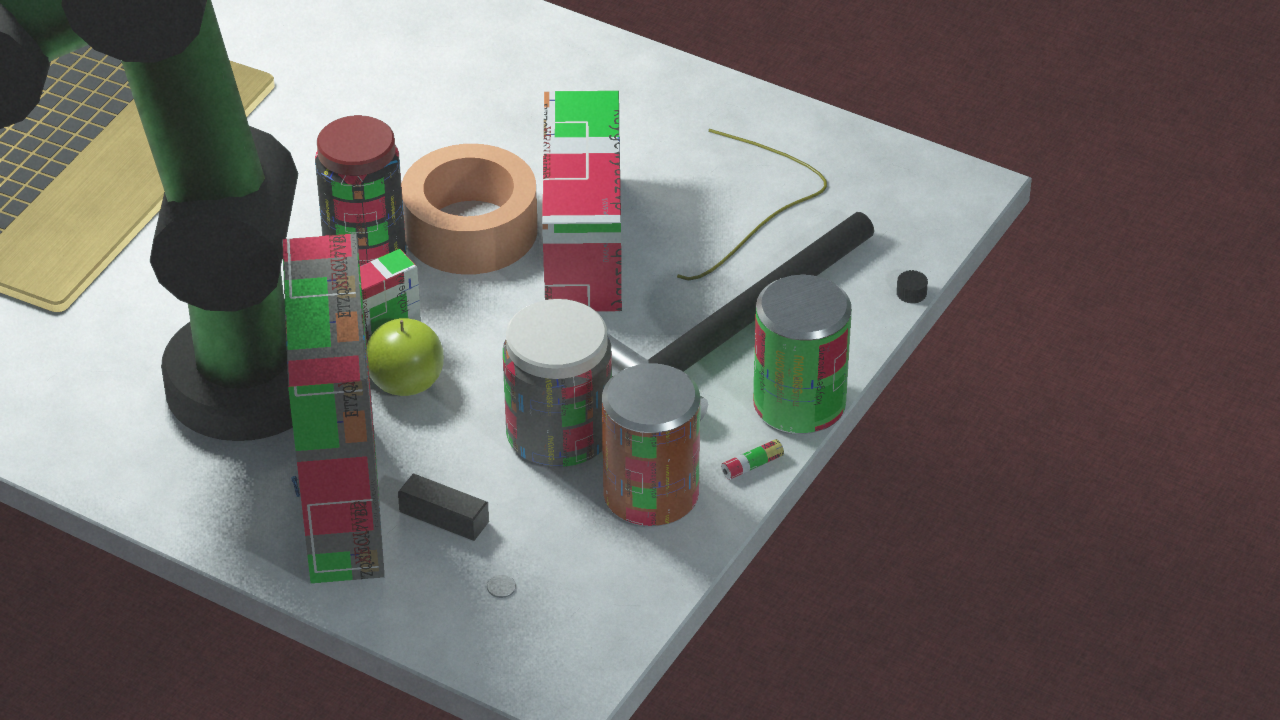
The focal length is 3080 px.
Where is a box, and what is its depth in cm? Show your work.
Position in the image: (582, 198)
Opposite edges: (543, 201), (620, 200)
Apparent size = √((620 − 543)² + (201 − 200)²) = 77 px
Actual size ≈ 6.2 cm
Depth = focal length × actual size / apparent size = 3080 × 6.2 / 77 = 248.0 cm
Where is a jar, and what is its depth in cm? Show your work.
Position in the image: (361, 185)
Opposite edges: (354, 115), (365, 263)
Apparent size = √((365 − 354)² + (263 − 115)²) = 148 px
Actual size ≈ 12.4 cm
Depth = focal length × actual size / apparent size = 3080 × 12.4 / 148 = 258.1 cm
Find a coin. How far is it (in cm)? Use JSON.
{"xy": [501, 586], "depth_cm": 231.2}
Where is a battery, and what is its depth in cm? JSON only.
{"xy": [752, 459], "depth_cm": 239.4}
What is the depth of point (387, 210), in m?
2.513
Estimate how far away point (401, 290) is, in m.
2.465
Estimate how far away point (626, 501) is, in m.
2.342
